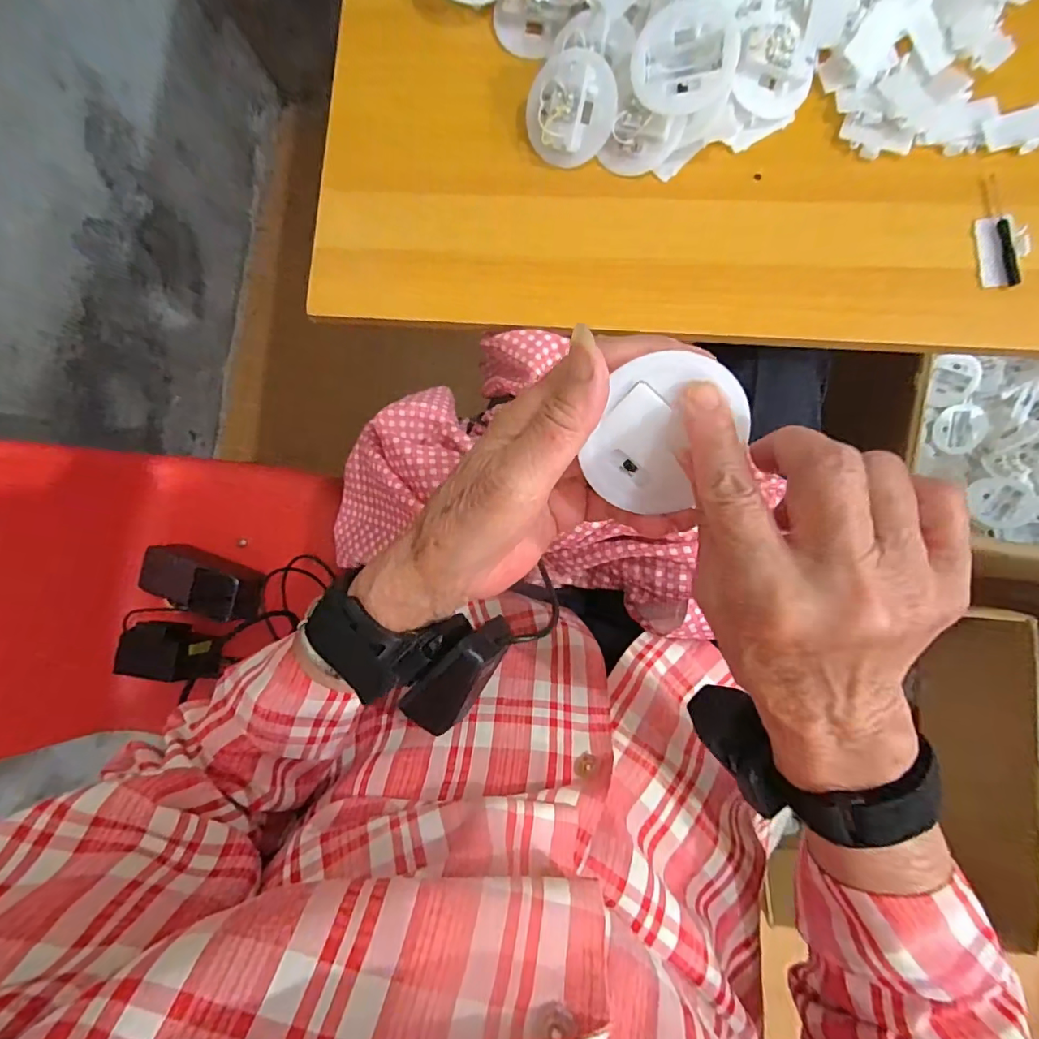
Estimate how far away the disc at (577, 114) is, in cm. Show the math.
Edges: (571, 47), (571, 168)
Real size across the view ≈ 8.6 cm
Size in the image = 168 - 47 = 121 px
Focal length ≈ 510 px
Distance from the camera = focal length * real size / size in the image = 510 * 8.6 / 121 = 36.2 cm
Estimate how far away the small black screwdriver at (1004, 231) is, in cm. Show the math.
Edges: (991, 174), (1015, 286)
Real size across the view ≈ 7.7 cm
Size in the image = sqrt((1015 - 991)^2 + (286 - 174)^2) = 115 px
Distance from the camera = focal length * real size / size in the image = 510 * 7.7 / 115 = 34.1 cm
